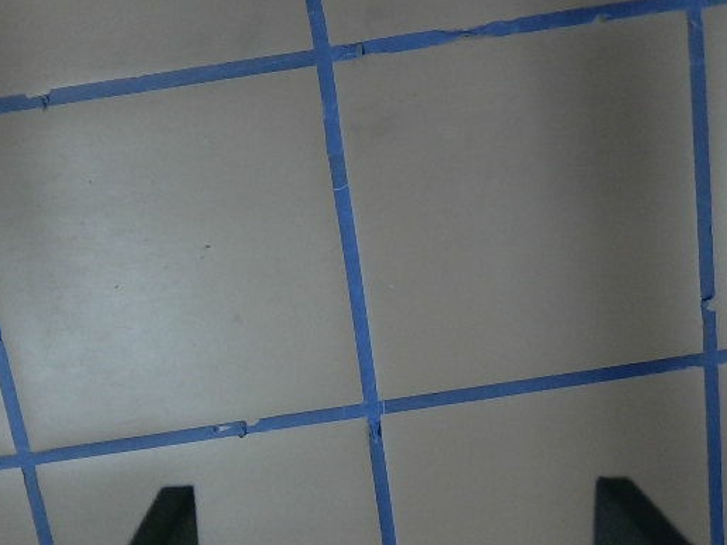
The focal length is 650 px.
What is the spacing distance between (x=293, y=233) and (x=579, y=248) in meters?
0.193

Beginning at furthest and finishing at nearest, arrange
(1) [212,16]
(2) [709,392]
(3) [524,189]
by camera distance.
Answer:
(2) [709,392], (3) [524,189], (1) [212,16]

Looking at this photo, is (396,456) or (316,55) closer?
(316,55)

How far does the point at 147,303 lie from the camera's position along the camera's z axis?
43.7cm

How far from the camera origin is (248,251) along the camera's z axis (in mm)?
433

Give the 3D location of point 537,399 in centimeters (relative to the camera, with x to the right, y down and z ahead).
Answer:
(12.2, 8.9, 46.3)

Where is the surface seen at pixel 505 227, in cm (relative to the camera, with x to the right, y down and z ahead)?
(9.4, -3.0, 43.7)

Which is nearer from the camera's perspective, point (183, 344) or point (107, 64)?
point (107, 64)

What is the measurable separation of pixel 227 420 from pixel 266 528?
0.088 m

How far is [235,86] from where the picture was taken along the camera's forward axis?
411 millimetres

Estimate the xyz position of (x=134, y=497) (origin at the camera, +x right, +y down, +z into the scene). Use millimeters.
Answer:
(-163, 161, 465)

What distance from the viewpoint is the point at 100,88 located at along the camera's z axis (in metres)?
0.407

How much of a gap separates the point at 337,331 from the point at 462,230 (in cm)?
10.9

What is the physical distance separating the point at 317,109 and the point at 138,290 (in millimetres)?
170

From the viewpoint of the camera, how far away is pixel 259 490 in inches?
18.43

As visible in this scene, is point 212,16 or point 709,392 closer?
point 212,16

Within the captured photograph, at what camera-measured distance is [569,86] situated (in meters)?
0.420

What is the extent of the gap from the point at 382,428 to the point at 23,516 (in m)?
0.265

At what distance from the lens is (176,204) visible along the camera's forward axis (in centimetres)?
42.4

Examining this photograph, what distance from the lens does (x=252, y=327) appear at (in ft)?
1.455

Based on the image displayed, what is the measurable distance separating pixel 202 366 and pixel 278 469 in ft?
0.303

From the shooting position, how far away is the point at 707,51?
0.420 m

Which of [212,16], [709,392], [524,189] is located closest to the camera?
[212,16]
